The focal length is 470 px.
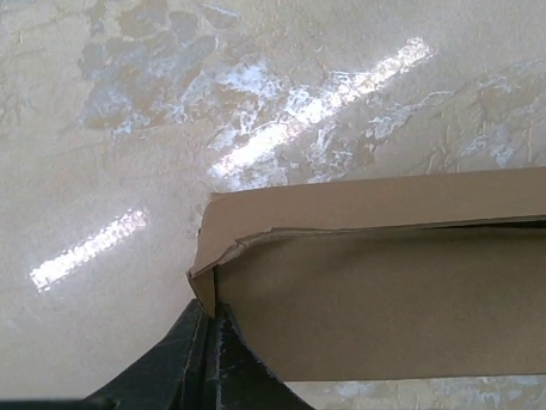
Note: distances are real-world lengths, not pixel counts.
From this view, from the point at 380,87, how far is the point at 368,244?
0.119 meters

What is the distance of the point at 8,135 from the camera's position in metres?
0.242

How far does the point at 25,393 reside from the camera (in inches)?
9.37

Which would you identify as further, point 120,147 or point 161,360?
point 120,147

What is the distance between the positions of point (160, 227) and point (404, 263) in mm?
134

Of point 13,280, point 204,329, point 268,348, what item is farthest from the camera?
point 13,280

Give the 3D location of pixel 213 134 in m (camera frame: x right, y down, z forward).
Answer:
(-0.032, -0.037, 0.245)

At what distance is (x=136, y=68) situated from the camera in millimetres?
245

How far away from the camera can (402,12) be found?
249 millimetres

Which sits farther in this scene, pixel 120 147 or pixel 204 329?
pixel 120 147

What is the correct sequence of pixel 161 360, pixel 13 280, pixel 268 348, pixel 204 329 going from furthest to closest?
pixel 13 280, pixel 268 348, pixel 204 329, pixel 161 360

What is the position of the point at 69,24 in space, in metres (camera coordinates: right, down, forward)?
(-0.108, -0.096, 0.245)

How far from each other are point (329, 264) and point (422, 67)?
142 millimetres

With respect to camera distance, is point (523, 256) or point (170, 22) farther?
point (170, 22)

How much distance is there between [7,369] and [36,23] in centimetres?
18.8

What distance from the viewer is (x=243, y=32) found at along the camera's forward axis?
0.809 feet

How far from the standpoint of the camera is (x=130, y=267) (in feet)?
0.793

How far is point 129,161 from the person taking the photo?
243 millimetres

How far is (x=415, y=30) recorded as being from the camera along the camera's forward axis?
0.249 meters

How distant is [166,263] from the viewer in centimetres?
24.2

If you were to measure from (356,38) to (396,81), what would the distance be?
0.030 meters

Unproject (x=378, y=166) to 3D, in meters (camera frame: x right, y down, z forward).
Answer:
(0.054, -0.019, 0.246)

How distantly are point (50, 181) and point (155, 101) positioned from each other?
7.1 cm
